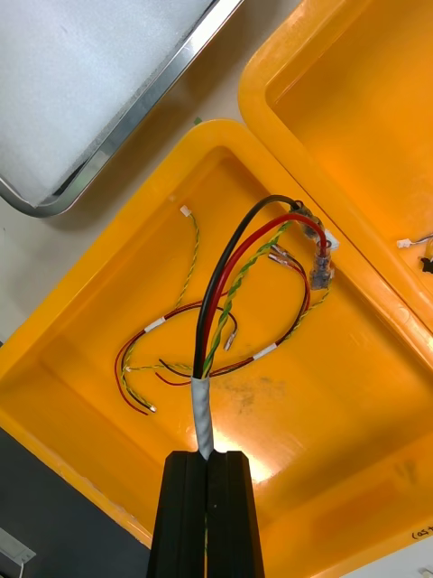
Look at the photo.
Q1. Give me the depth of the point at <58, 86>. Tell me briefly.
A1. About 259mm from the camera.

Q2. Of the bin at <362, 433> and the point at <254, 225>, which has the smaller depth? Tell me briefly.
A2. The point at <254, 225> is closer.

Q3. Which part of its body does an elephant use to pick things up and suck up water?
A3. An elephant uses its trunk.

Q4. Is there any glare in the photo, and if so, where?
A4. Yes, a bright reflection shows on the floor of the bin near the gripper's tips.

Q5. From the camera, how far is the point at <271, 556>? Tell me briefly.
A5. 349mm or so.

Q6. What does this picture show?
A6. A dark two-fingered gripper holds a bundle of colored wires above an orange-yellow plastic bin that has more wires lying in it.

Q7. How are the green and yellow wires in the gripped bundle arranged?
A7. Twisted together

